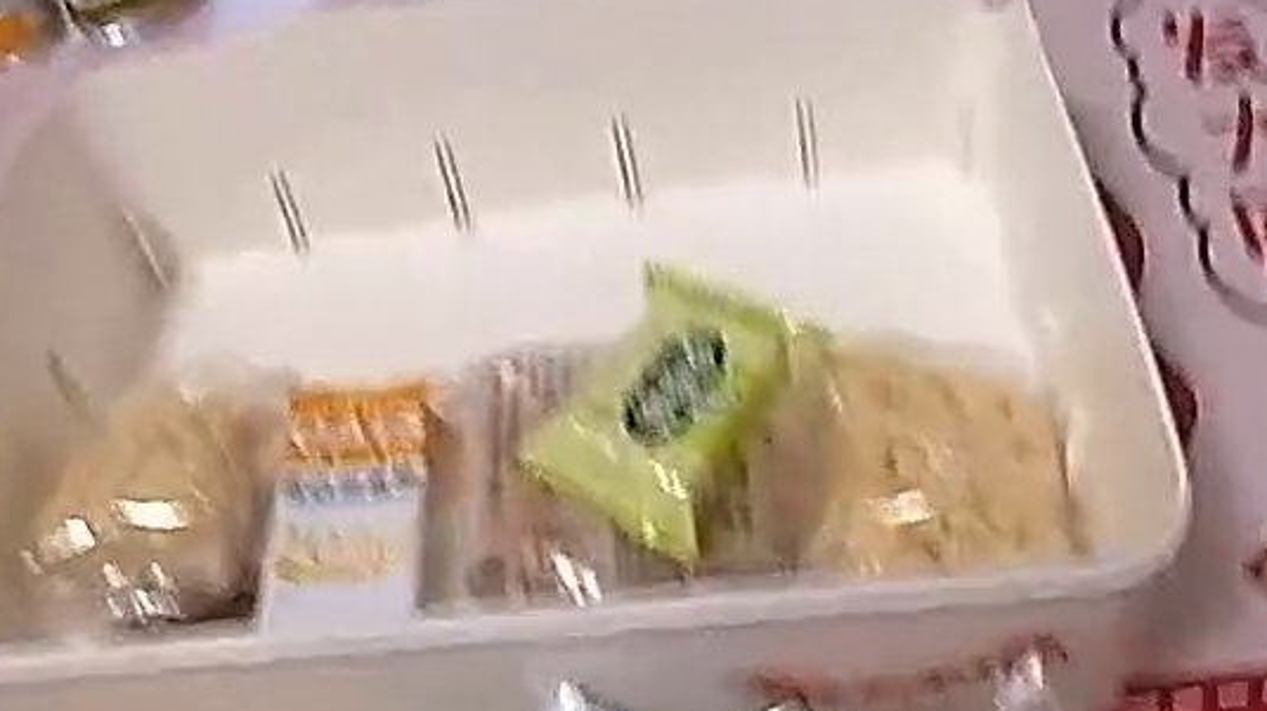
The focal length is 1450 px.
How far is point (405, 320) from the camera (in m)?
0.447
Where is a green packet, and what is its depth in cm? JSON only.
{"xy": [653, 433], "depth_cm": 32.4}
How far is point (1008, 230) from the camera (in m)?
0.429
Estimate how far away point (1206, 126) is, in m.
0.473
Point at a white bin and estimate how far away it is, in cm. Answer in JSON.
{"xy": [339, 197], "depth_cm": 46.2}
